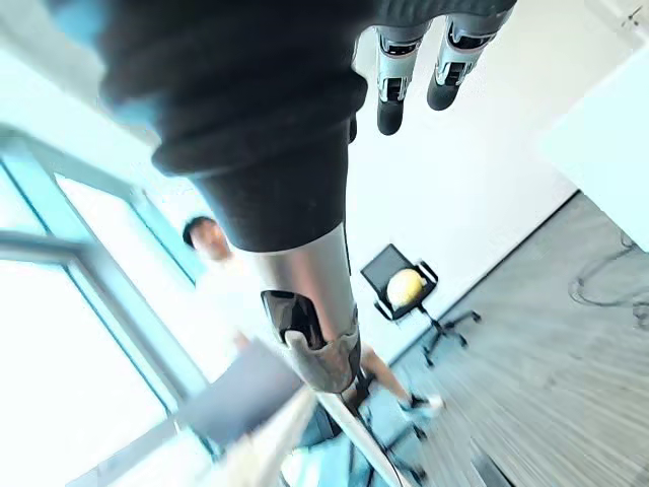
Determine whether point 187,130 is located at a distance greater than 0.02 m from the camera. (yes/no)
Yes.
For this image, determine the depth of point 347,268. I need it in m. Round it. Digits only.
0.09
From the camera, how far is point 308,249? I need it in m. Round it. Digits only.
0.08
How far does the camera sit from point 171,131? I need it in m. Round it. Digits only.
0.05
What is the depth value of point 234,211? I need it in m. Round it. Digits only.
0.08
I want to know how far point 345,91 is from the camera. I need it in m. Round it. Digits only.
0.05
